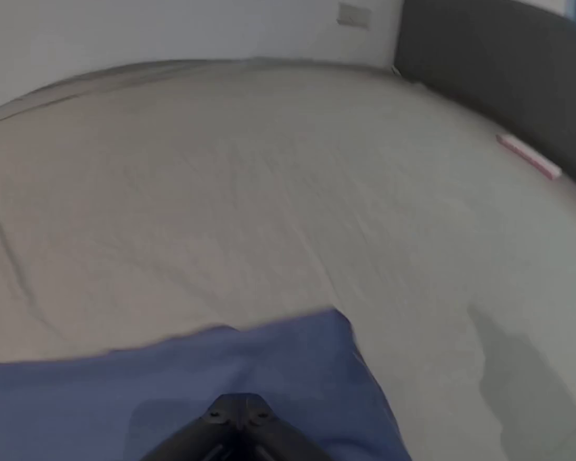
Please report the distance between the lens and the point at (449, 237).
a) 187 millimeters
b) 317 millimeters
b)
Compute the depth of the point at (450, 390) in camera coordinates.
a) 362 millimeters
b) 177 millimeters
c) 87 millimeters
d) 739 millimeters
b)
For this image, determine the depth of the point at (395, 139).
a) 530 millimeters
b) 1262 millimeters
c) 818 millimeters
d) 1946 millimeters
a)
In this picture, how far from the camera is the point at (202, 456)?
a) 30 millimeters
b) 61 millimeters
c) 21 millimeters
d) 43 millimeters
b)
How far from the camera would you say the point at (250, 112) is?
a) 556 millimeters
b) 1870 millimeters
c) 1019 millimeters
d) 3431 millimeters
a)
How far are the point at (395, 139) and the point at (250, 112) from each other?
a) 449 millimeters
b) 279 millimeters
b)
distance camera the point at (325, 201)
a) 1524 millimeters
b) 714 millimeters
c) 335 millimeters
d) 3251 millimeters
c)
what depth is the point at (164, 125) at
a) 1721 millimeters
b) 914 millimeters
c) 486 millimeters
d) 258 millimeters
c)
